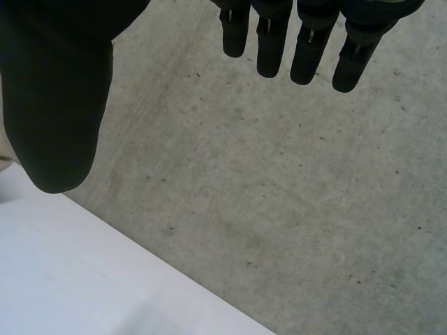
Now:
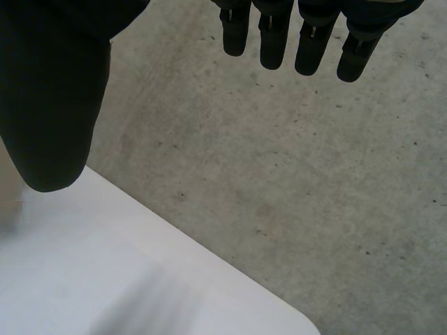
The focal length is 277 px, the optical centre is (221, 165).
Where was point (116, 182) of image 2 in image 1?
[105, 217]
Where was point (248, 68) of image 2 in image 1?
[233, 103]
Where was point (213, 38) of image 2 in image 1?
[198, 75]
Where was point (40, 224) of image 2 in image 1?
[24, 270]
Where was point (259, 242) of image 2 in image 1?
[250, 275]
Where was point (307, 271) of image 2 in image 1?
[300, 303]
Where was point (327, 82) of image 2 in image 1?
[310, 116]
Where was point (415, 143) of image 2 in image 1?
[396, 172]
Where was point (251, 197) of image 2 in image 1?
[240, 229]
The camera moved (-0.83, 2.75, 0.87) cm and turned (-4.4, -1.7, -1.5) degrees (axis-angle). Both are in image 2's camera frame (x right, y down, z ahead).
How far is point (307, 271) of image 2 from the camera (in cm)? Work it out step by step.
Match in image 1: (300, 303)
Lens distortion: small
With the camera's turn undone = (300, 303) rotated by (4.4, 1.7, 1.5) degrees = (303, 280)
Shift in y = 280 - 271 = 9 px, too small to triangulate
Estimated depth ≈ 64.6 cm
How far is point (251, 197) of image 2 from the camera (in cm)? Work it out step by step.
Match in image 1: (240, 229)
Lens distortion: small
With the camera's turn undone = (240, 229) rotated by (4.4, 1.7, 1.5) degrees = (247, 208)
Shift in y = 208 - 197 = 11 px
Pixels from centre = 208 - 165 = 43 px
Depth = (focal length · move down - pixels from centre · move ahead) / shift = (277 · 2.75 - 43 · 0.87) / 11 = (761.75 - 37.41) / 11 = 724.34 / 11 = 65.8 cm
